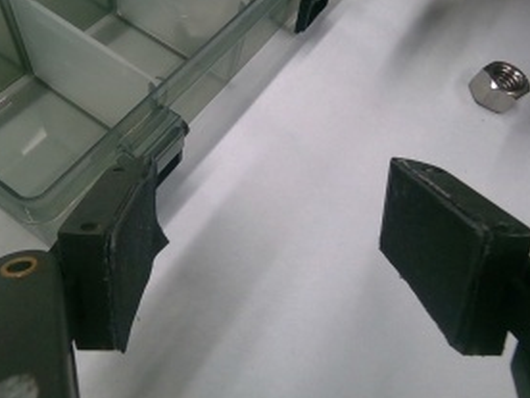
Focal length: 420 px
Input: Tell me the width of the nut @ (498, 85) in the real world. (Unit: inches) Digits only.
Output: 0.9
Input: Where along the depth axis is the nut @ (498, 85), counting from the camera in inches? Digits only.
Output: 7.4
